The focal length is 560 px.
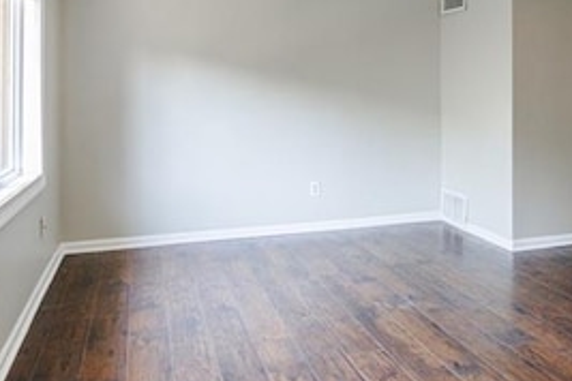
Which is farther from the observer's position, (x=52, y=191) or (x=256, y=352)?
(x=52, y=191)

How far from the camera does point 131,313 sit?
3339 millimetres

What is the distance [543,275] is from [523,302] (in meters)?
0.57

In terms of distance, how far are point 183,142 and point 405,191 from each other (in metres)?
2.04

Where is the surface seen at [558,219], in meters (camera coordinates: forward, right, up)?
(4.37, 2.17, -0.22)

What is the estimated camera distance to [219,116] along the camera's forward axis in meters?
4.63

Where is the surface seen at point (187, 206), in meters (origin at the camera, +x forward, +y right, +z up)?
(4.69, -0.76, -0.09)

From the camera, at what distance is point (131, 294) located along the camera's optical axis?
3633mm

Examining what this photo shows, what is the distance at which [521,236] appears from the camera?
14.0 feet

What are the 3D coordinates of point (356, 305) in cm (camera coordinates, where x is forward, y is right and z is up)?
(334, 42, -62)

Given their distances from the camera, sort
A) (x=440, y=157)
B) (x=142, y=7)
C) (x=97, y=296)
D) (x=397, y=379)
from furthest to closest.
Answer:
1. (x=440, y=157)
2. (x=142, y=7)
3. (x=97, y=296)
4. (x=397, y=379)

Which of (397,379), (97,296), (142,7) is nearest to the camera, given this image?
(397,379)

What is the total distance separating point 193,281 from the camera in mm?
3817

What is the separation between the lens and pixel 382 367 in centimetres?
263

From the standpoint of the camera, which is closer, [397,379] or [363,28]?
[397,379]

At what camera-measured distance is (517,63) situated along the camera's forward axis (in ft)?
13.3

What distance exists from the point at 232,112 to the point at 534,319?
2733 mm

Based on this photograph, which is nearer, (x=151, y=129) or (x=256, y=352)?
(x=256, y=352)

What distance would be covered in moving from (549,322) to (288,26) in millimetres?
2980

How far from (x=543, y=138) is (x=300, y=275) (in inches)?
84.3

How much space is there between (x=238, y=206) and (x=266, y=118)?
0.76 m

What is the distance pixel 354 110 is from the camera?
490cm

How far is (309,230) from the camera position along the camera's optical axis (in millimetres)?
4962
